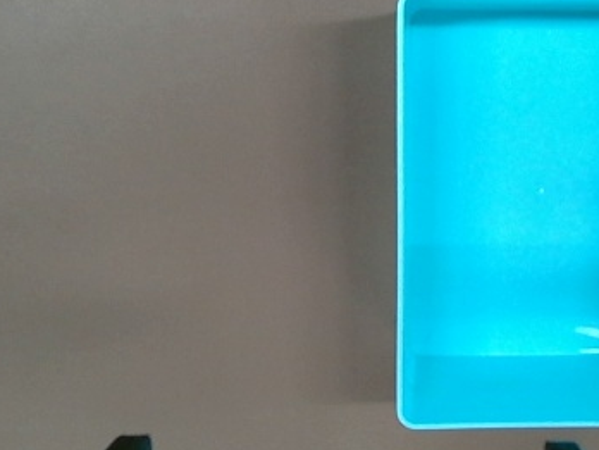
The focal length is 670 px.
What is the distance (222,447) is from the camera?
0.580 meters

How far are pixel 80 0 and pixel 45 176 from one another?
0.135 meters

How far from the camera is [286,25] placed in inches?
18.96

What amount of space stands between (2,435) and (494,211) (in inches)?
17.85

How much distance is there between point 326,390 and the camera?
21.79 inches

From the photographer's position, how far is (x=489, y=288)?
51.3 centimetres

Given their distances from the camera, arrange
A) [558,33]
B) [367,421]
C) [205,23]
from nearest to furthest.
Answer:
1. [558,33]
2. [205,23]
3. [367,421]

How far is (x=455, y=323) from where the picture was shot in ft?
1.719

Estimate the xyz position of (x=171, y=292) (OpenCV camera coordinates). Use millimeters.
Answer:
(-99, 53, 549)

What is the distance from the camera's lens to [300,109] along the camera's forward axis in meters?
0.496

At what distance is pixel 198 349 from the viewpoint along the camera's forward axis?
559 mm

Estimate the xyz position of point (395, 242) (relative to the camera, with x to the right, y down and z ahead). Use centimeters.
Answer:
(7.5, 1.3, 51.2)

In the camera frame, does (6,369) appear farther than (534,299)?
Yes

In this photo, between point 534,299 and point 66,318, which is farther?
point 66,318

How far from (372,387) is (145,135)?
267 millimetres

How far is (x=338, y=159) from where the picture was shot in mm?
502

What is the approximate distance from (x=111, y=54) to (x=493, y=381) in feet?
1.224

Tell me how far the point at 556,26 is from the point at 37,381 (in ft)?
1.640

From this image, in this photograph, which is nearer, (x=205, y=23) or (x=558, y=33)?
(x=558, y=33)

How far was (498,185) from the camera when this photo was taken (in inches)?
19.31

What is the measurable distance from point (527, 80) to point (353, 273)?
0.647 feet

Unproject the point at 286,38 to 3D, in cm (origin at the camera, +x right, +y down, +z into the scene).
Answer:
(-0.8, -13.4, 48.4)

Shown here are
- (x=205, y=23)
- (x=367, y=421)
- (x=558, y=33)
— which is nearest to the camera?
(x=558, y=33)
